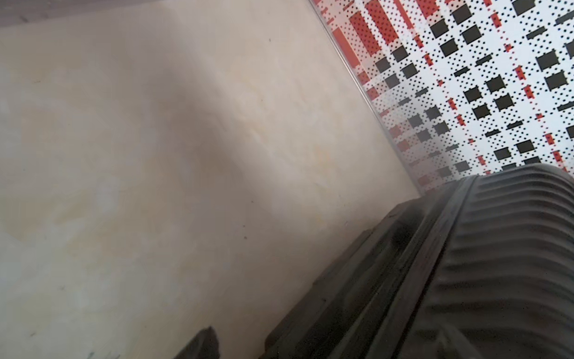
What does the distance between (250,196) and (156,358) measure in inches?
5.19

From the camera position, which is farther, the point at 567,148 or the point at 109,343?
the point at 567,148

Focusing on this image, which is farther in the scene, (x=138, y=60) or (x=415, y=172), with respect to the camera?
(x=415, y=172)

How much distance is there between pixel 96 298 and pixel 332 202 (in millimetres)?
237

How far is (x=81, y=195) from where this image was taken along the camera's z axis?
21.2 cm

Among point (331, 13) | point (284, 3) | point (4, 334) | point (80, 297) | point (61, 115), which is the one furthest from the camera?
point (331, 13)

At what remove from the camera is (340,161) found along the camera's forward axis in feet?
1.313

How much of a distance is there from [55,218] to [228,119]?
0.149 meters

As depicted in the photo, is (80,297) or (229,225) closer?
(80,297)

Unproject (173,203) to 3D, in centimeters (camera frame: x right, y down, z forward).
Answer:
(-8.2, 1.6, 24.7)

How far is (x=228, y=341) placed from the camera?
243mm

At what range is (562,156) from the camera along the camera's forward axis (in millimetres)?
431

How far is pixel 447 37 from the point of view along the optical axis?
43.0 cm

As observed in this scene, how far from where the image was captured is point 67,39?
23.2cm

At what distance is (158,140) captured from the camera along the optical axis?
25.4 centimetres

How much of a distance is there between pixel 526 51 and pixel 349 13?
10.21 inches

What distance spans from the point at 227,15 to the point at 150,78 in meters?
0.127

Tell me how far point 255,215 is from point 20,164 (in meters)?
0.159

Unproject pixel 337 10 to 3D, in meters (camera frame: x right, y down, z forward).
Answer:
(0.083, -0.255, 0.489)

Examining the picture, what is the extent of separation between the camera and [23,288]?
18.4 centimetres

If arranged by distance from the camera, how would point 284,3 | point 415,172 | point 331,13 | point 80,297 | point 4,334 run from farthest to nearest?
point 415,172 → point 331,13 → point 284,3 → point 80,297 → point 4,334

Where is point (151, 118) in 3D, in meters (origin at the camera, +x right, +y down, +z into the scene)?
(-0.102, -0.045, 0.255)

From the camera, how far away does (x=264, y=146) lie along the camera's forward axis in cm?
32.3
